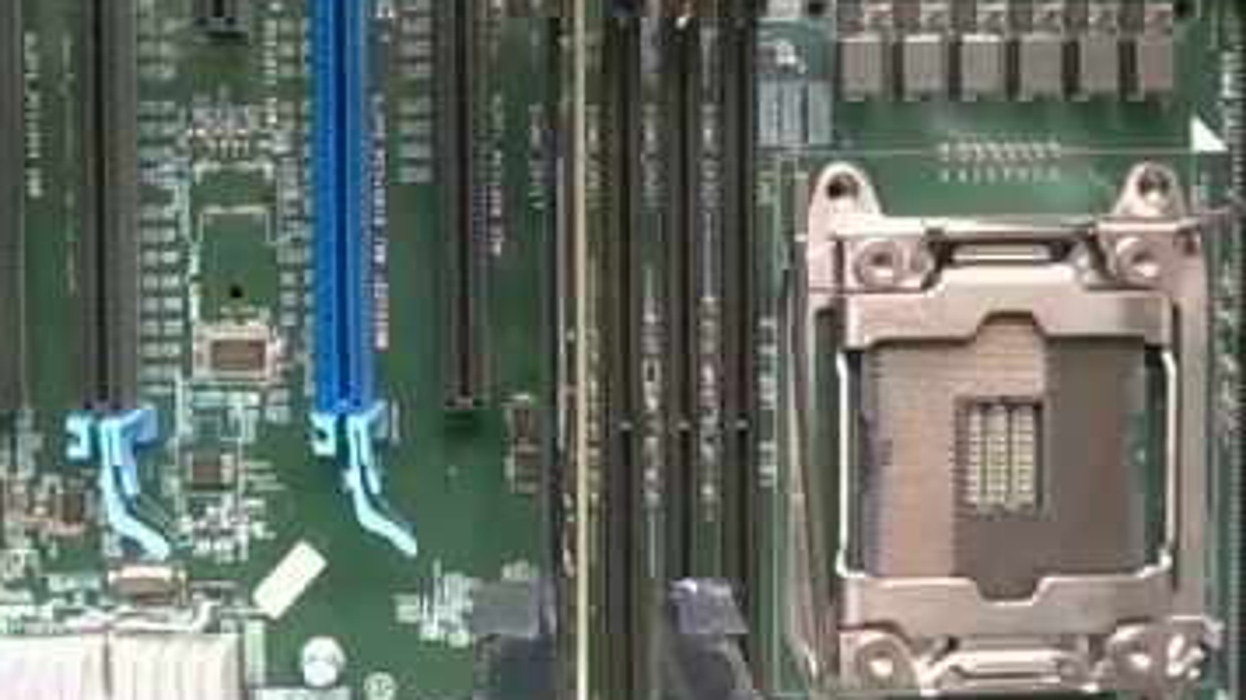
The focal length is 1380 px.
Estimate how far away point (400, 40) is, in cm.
24.4
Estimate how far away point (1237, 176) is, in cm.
24.9
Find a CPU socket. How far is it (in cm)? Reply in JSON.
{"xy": [1002, 449], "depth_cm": 24.6}
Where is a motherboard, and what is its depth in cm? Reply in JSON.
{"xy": [243, 204], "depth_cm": 24.4}
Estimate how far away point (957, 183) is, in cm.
24.7
